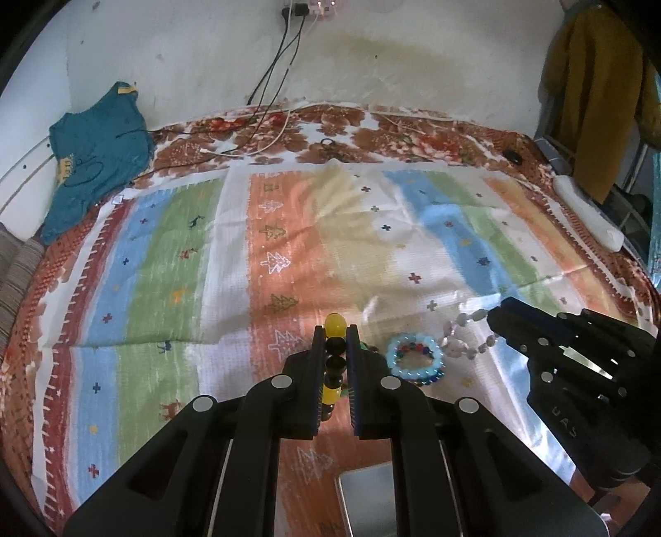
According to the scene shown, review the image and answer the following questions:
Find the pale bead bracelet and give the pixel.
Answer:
[464,335]

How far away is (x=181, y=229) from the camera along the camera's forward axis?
0.38 meters

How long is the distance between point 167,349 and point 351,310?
0.747ft

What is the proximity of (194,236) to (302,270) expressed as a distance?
0.650 ft

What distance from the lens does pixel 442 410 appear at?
2.58 inches

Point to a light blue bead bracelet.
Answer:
[415,357]

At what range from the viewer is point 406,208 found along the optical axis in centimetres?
47.1

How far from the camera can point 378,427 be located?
0.06 metres

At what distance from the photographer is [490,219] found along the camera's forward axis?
1.614 ft

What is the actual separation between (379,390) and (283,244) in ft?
1.07

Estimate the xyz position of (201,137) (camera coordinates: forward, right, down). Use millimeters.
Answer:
(613, -403, -408)

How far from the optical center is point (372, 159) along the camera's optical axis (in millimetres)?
621

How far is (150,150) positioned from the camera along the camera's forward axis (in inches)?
21.76

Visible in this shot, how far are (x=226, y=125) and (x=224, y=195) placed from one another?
1.324 feet

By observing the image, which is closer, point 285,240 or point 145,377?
point 145,377

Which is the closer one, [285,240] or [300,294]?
[300,294]

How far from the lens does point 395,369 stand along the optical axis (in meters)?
0.26

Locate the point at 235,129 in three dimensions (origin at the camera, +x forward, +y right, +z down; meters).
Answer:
(0.653, -0.307, -0.443)

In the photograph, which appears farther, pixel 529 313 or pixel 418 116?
pixel 418 116
